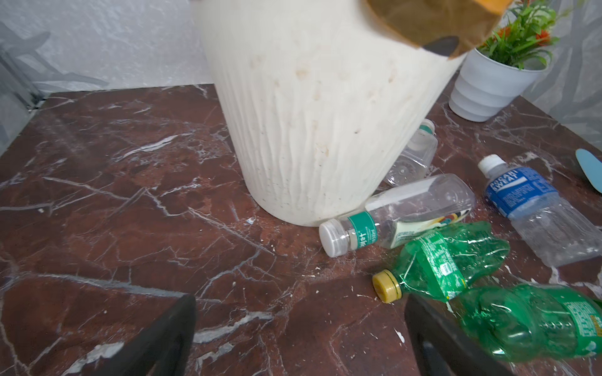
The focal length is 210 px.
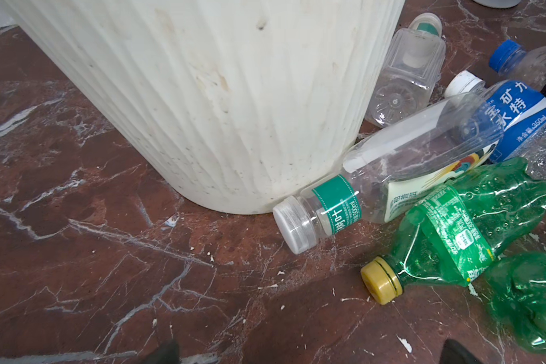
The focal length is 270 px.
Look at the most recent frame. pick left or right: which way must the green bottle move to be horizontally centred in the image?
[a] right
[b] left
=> b
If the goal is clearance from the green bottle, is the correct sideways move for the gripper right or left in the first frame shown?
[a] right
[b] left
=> b
